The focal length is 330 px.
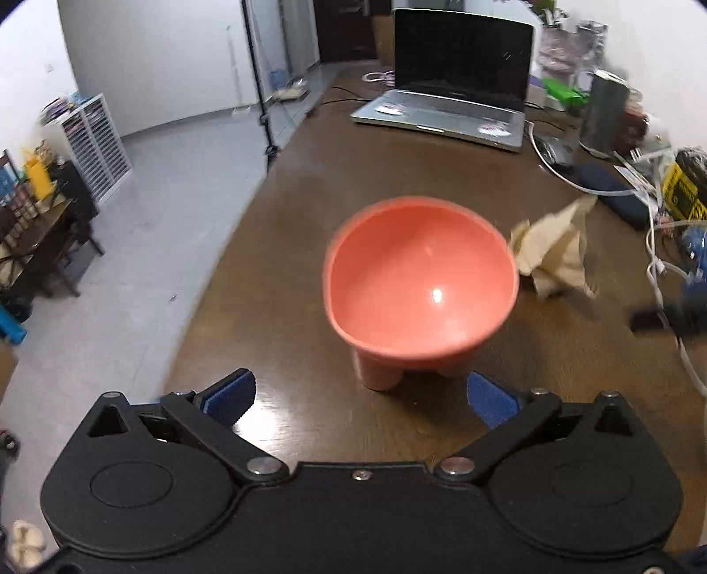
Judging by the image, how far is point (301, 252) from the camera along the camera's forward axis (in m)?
0.386

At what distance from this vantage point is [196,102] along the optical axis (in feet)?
9.115

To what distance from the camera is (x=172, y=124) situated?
2870 mm

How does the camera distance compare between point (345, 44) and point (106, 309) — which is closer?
point (106, 309)

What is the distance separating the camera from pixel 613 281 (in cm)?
33.9

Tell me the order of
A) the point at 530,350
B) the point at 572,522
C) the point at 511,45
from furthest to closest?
the point at 511,45 → the point at 530,350 → the point at 572,522

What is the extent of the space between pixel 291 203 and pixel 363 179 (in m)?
0.120

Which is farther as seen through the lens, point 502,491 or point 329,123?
point 329,123

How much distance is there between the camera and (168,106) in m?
2.751

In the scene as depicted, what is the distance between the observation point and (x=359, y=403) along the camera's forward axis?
0.867 ft

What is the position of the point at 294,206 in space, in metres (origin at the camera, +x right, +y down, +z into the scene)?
(-0.093, -0.123, 0.451)

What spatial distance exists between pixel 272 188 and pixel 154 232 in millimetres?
1483

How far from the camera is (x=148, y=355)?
1070 millimetres

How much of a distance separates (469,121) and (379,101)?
0.749ft

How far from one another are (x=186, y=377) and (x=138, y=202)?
2134mm

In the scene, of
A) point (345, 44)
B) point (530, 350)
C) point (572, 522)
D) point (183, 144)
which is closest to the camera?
point (572, 522)

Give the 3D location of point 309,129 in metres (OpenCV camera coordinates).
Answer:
(-0.109, -0.348, 0.634)

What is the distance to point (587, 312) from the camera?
310 mm

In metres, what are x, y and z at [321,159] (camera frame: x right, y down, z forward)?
(-0.068, -0.233, 0.540)

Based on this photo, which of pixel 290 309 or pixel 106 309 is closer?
pixel 290 309

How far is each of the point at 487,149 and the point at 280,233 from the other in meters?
0.426

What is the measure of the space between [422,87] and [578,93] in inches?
19.71

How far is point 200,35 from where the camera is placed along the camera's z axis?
7.266 ft
